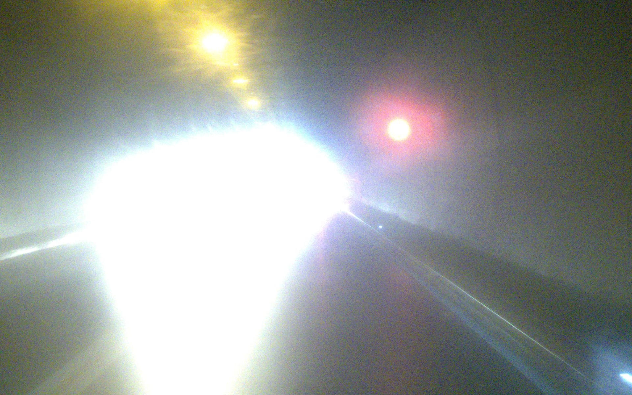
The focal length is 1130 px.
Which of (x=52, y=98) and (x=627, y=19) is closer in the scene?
(x=627, y=19)

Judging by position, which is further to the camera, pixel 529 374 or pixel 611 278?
pixel 611 278

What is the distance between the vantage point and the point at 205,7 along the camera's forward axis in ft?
72.6

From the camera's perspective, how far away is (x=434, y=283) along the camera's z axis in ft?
52.8

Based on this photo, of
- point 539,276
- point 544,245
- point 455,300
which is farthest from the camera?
point 544,245

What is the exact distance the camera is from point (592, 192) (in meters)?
14.0

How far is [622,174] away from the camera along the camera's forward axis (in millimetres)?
12733

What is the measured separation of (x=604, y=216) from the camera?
12714 millimetres

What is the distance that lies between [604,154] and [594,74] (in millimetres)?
1082

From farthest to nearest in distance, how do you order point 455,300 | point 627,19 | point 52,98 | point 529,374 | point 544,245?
point 52,98, point 544,245, point 455,300, point 627,19, point 529,374

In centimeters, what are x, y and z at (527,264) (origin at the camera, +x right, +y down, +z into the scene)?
(325, 107, 1715)

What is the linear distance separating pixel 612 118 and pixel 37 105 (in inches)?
726

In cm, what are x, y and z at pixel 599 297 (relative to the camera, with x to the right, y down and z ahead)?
(319, 115, 1261)

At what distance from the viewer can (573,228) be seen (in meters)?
14.9

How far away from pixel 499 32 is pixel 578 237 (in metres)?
5.74

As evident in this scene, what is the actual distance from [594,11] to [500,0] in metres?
5.21

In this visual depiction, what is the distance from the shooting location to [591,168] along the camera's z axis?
14.2 metres

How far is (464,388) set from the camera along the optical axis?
26.8ft

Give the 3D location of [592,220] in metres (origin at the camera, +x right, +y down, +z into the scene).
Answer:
(3.45, 0.34, 13.95)

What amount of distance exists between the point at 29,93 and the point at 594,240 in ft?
56.4

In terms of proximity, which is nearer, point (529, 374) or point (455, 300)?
point (529, 374)

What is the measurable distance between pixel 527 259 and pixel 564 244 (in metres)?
2.26

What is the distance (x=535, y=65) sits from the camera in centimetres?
1710
